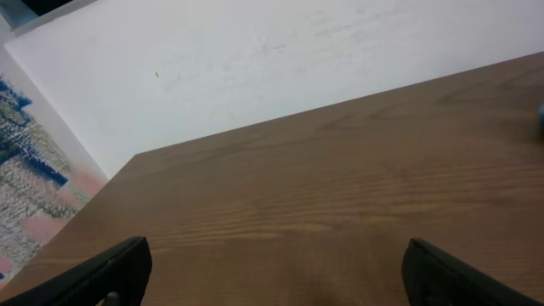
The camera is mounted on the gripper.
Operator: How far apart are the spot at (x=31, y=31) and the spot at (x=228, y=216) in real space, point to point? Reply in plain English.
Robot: Around 641 millimeters, point to point.
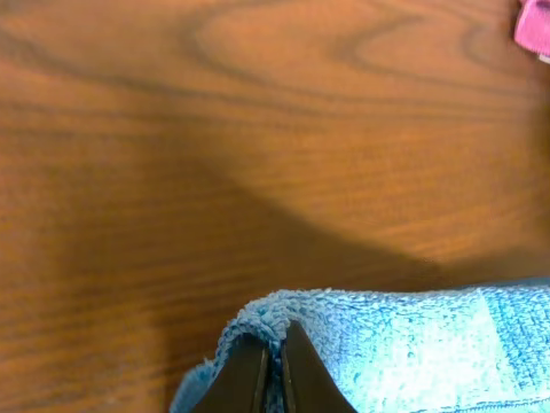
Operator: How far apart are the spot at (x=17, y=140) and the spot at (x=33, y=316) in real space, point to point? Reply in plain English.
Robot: Around 70 millimeters, point to point.
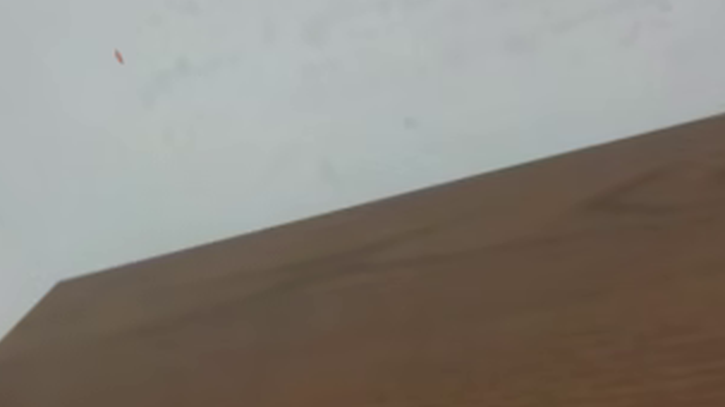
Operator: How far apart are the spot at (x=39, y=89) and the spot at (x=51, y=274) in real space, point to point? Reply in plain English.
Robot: Around 187 millimeters, point to point.
